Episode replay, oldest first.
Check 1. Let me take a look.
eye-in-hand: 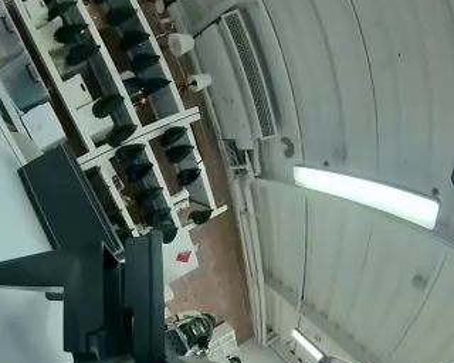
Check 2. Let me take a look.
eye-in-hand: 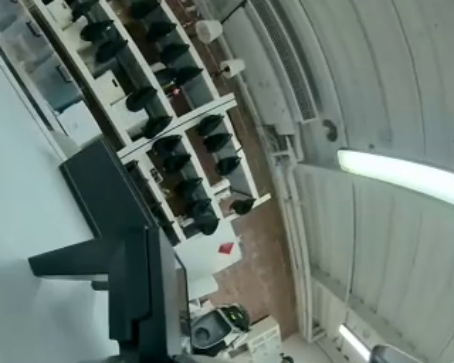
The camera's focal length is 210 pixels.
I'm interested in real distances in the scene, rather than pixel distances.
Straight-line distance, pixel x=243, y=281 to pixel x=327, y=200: 1.75 m.
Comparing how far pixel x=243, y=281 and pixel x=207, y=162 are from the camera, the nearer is pixel x=207, y=162.
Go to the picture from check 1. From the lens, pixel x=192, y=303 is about 3.25 m away.
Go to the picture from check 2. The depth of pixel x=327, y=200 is 2.99 m.
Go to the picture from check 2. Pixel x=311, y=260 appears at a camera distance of 3.81 m.
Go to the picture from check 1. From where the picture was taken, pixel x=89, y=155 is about 1.52 m away.
